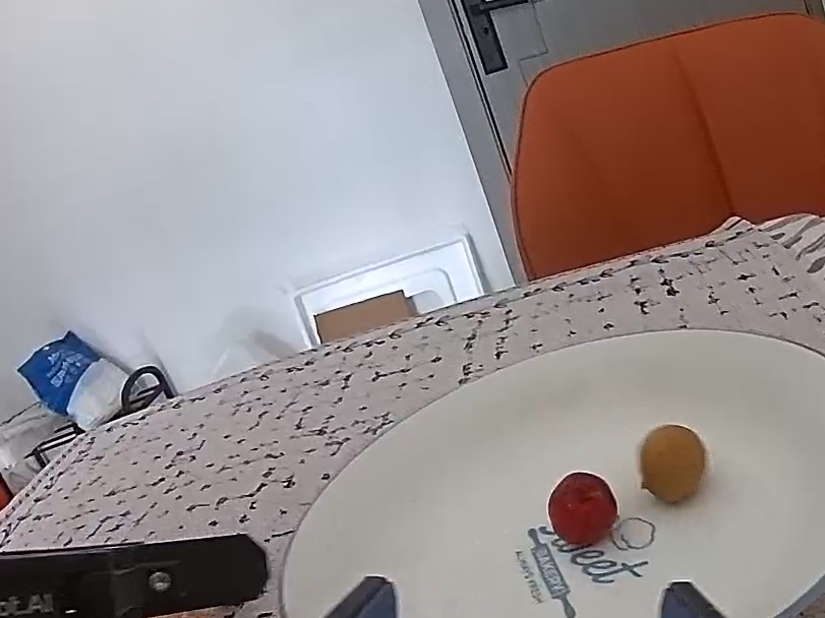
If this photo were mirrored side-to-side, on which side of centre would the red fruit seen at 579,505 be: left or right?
Left
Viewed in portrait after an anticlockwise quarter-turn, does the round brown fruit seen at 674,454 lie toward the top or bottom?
Top
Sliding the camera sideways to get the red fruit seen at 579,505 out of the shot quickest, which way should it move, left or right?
Left
